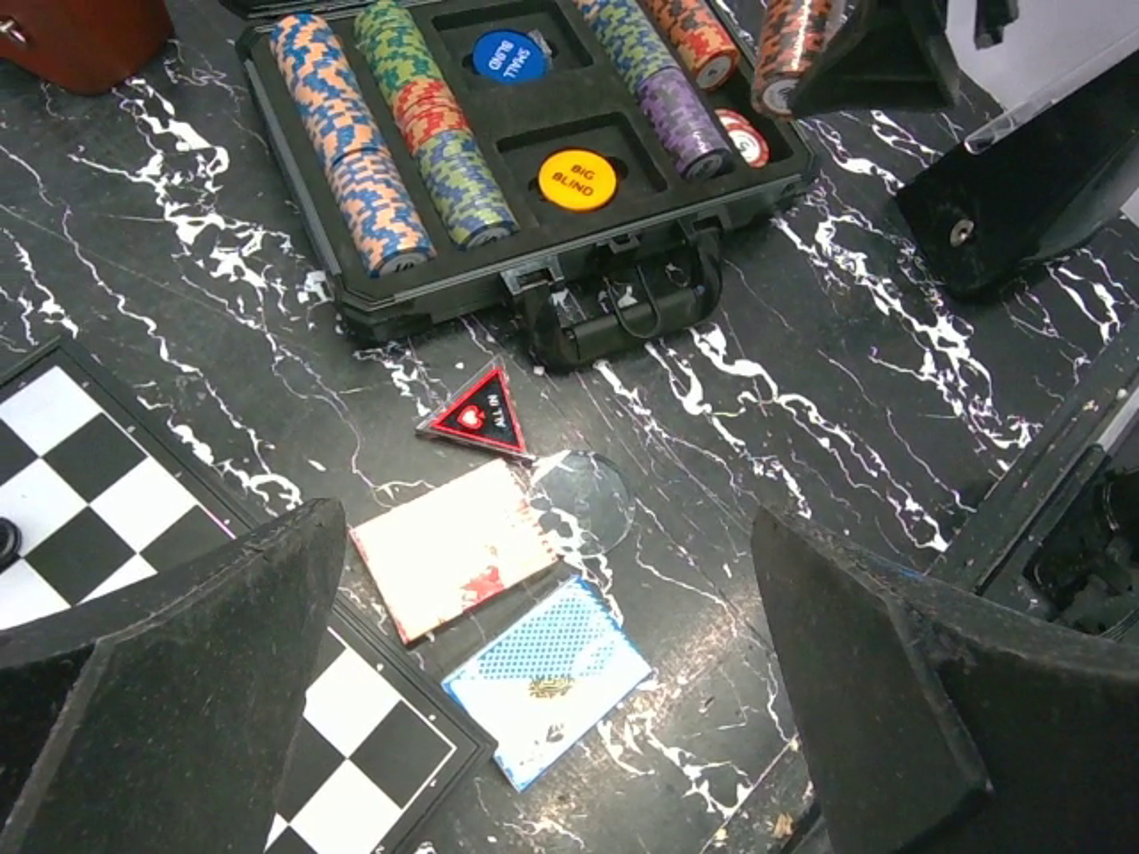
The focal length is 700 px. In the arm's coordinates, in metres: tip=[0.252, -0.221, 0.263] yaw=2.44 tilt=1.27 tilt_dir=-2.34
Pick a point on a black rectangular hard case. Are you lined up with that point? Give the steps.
Black rectangular hard case: pixel (579, 107)
Where the gripper would land if it went straight down: (458, 637)
Error right in the picture ≈ 0.054 m
Error up in the picture ≈ 0.323 m
Picture right, in the arm's axes = (cos(yaw), sin(yaw)) = (cos(2.44), sin(2.44)) = (-0.764, 0.645)
Picture up, in the arm's axes = (-sin(yaw), cos(yaw)) = (-0.645, -0.764)
Move = error right · picture right + error up · picture up = 0.054 · (-0.764, 0.645) + 0.323 · (-0.645, -0.764) = (-0.250, -0.212) m
Target = tip + move = (0.252, -0.221) + (-0.250, -0.212) = (0.002, -0.433) m
Length of the move = √((-0.250)² + (-0.212)²) = 0.328 m
Lined up (within 0.02 m)? 0.328 ≥ 0.02, so no
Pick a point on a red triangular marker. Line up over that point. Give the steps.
Red triangular marker: pixel (481, 417)
Where the gripper would land if it went straight down: (458, 637)
Error right in the picture ≈ 0.006 m
Error up in the picture ≈ 0.124 m
Picture right, in the arm's axes = (cos(yaw), sin(yaw)) = (cos(2.44), sin(2.44)) = (-0.764, 0.645)
Picture up, in the arm's axes = (-sin(yaw), cos(yaw)) = (-0.645, -0.764)
Move = error right · picture right + error up · picture up = 0.006 · (-0.764, 0.645) + 0.124 · (-0.645, -0.764) = (-0.085, -0.091) m
Target = tip + move = (0.252, -0.221) + (-0.085, -0.091) = (0.167, -0.312) m
Length of the move = √((-0.085)² + (-0.091)²) = 0.125 m
Lined up already (within 0.02 m)? 0.125 ≥ 0.02, so no
